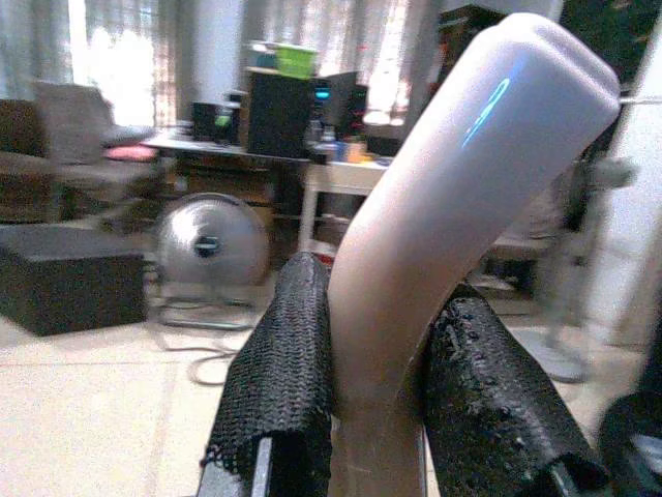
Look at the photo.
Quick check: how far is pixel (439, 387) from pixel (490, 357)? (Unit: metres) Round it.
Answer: 0.01 meters
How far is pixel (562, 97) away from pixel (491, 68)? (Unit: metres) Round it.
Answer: 0.01 meters
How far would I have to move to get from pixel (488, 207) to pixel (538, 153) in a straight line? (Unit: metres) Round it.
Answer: 0.01 meters
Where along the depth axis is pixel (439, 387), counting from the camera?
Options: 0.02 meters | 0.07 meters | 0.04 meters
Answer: 0.07 meters
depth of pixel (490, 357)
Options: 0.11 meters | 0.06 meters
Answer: 0.06 meters
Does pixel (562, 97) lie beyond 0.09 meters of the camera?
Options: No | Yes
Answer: No
